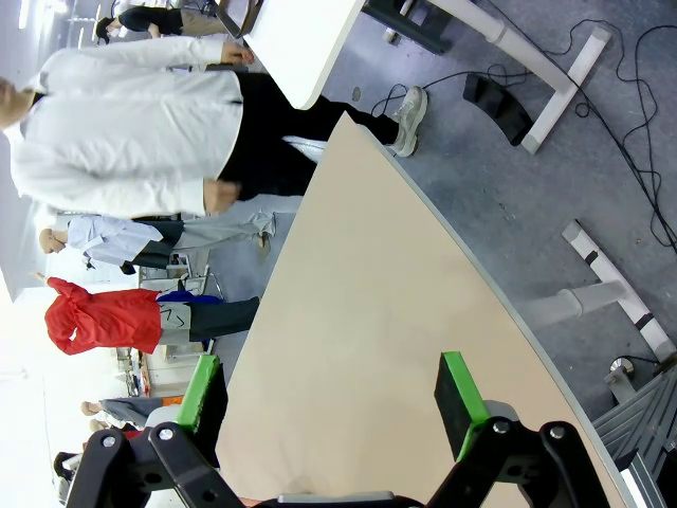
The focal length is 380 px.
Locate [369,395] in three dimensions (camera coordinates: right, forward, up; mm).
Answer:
(38, 463, -168)

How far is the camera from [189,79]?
0.91 m

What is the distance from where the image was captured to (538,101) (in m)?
1.06

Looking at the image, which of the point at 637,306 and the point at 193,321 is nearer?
the point at 637,306

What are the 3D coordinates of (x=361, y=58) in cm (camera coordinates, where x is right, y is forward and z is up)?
(10.9, 177.2, 103.4)

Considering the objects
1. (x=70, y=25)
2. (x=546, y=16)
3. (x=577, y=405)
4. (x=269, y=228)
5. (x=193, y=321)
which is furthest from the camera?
(x=70, y=25)

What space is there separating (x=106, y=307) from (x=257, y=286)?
122.6 centimetres

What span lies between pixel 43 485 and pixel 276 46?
575.1 centimetres

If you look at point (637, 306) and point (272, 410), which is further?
point (637, 306)

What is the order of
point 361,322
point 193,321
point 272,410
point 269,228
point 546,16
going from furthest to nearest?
point 269,228 → point 193,321 → point 546,16 → point 272,410 → point 361,322

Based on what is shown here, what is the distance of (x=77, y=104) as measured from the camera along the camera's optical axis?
77.7 cm

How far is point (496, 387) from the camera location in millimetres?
311

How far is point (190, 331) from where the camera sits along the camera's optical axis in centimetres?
246.1

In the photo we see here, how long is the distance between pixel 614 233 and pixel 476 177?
537 millimetres

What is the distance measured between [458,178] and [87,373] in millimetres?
5743

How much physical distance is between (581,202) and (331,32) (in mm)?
868

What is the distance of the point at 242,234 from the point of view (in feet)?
8.99

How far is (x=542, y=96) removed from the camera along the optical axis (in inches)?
41.02

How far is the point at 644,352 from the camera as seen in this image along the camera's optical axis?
81.3 centimetres

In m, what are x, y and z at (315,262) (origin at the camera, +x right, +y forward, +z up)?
(-0.035, 0.565, -0.002)

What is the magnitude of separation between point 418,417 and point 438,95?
4.408ft

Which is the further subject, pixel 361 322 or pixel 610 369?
pixel 610 369

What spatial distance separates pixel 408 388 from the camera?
40.5 cm
